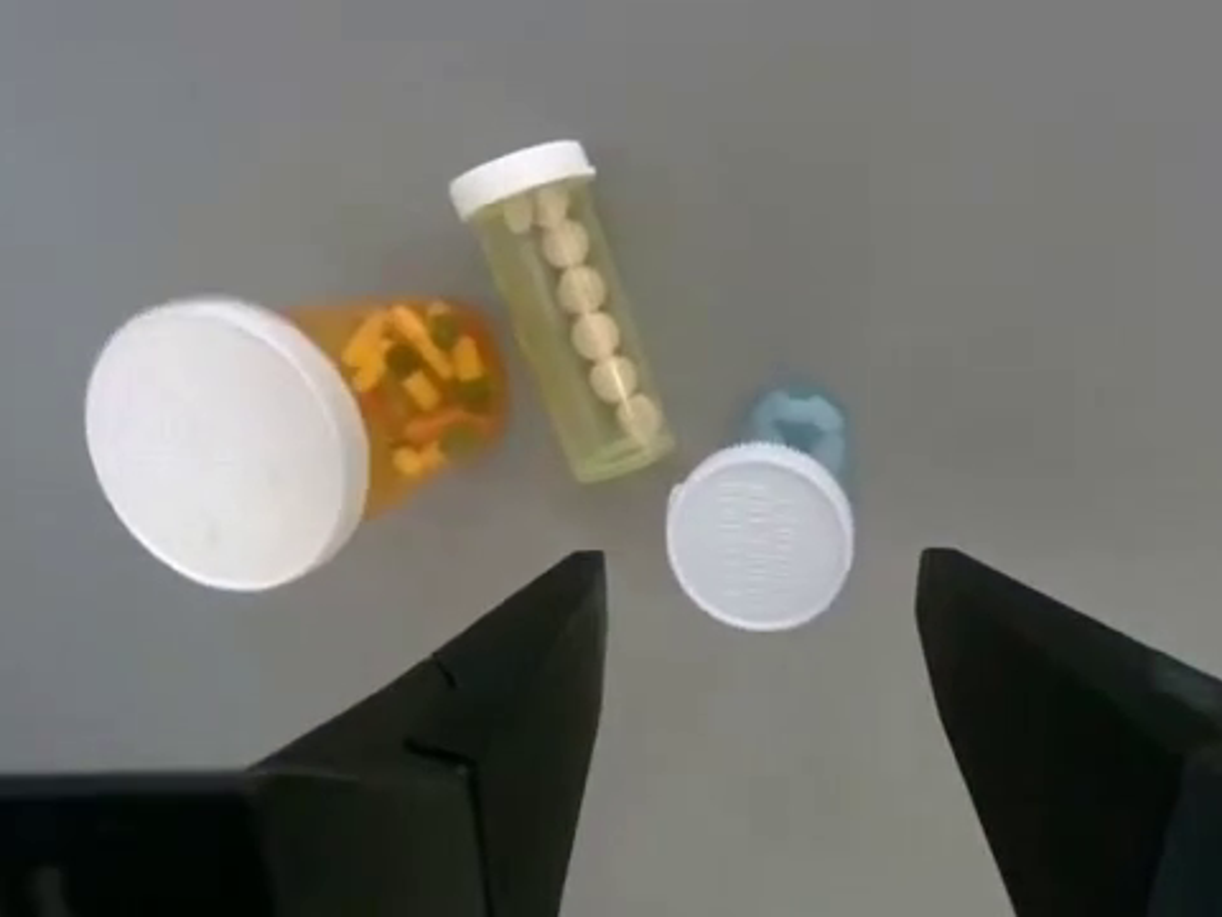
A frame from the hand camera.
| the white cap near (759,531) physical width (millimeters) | 26 |
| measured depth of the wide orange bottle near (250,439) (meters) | 0.120 |
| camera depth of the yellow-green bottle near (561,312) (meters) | 0.162 |
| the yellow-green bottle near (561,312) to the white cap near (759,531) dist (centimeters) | 7.2 |
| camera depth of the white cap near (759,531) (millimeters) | 114 |
